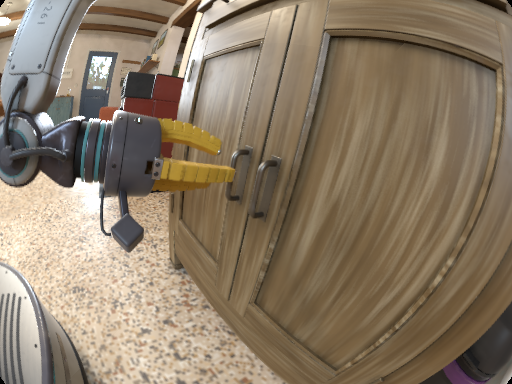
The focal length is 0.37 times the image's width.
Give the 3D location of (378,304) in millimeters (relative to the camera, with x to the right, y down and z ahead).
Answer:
(150, 138, 171)

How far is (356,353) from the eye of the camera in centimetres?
18.4

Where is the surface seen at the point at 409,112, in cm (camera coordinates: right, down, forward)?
(15.6, -8.1, 13.7)

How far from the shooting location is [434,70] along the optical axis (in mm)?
103

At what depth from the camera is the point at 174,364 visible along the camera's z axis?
34.7cm

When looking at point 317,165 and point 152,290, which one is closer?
point 317,165

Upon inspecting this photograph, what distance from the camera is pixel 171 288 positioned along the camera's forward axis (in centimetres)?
61.4

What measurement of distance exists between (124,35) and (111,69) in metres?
0.916

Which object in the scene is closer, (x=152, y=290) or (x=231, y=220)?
(x=231, y=220)

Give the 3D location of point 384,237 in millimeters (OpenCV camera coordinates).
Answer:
(140, 49, 170)

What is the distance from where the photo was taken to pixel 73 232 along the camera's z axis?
0.646 meters

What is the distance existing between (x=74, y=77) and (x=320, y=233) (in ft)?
18.104

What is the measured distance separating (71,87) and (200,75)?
5.092 meters

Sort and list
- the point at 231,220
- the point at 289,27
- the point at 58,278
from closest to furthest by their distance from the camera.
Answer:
the point at 289,27 < the point at 231,220 < the point at 58,278

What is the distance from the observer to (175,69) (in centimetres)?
246.9

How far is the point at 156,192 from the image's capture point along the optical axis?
4.306 ft

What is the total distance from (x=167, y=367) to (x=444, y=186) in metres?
0.692

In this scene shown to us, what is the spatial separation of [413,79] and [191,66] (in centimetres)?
51.6

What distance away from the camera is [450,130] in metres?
0.107

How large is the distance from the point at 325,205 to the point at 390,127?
12.0cm

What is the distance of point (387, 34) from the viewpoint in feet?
0.403

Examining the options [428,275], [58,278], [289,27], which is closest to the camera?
[428,275]

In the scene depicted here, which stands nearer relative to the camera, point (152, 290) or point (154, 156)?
point (154, 156)
